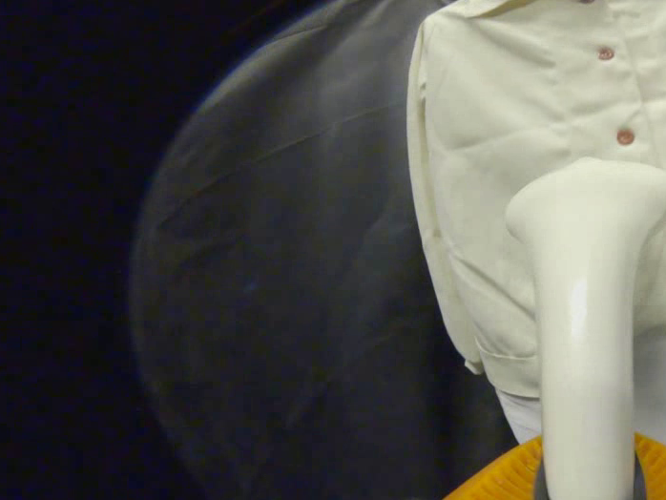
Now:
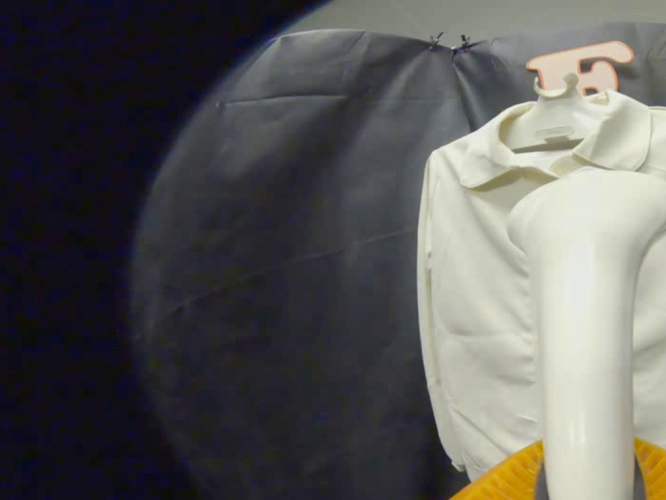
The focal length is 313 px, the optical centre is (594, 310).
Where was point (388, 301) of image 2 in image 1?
[373, 174]
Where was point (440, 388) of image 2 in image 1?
[439, 242]
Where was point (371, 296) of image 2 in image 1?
[352, 171]
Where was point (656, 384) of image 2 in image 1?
out of view
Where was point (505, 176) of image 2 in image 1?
out of view
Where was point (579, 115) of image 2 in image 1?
out of view
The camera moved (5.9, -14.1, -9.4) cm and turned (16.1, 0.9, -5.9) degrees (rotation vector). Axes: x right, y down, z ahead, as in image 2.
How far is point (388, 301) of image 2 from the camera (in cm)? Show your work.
Match in image 1: (373, 174)
Lens distortion: too large to triangulate
Depth by eye ≈ 47.0 cm
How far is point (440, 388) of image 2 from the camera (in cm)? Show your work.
Match in image 1: (439, 242)
Lens distortion: too large to triangulate
Depth by eye ≈ 39.2 cm
